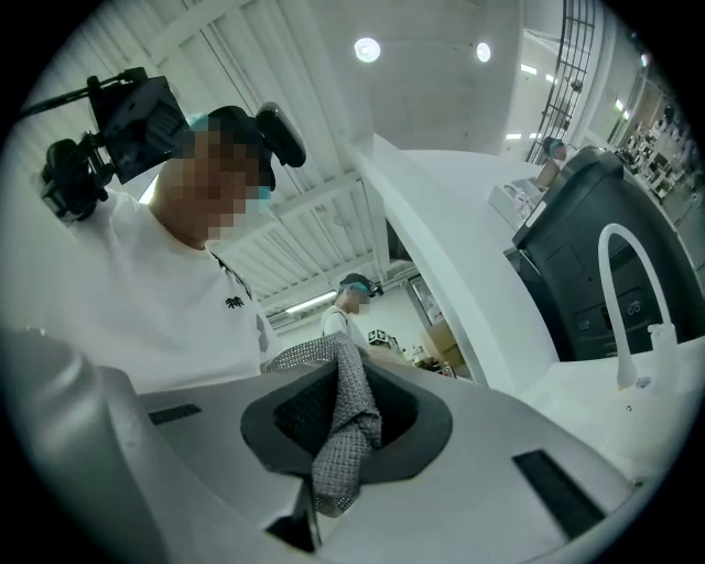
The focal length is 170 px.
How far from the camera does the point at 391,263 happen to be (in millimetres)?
3294

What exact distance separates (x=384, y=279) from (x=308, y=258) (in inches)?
69.47

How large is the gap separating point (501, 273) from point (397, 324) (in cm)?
290.1

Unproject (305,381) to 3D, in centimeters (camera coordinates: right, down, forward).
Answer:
(-2.2, 4.9, 7.1)

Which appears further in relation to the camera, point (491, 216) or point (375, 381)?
point (491, 216)

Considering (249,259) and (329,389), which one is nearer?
(329,389)

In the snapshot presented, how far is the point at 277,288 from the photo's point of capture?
3141mm

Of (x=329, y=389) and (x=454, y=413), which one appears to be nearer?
(x=454, y=413)

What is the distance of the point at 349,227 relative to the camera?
2.424 meters

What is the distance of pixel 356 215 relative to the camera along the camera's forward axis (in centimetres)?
225.3

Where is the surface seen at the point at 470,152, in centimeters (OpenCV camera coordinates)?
(204.3, -216.6, 207.2)

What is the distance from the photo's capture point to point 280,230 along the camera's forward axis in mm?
2057

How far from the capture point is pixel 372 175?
106.3cm

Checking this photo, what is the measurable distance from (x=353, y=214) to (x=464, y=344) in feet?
6.587

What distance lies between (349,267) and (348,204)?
127.6cm

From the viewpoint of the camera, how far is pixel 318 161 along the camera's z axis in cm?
148.0

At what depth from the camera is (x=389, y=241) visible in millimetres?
2712
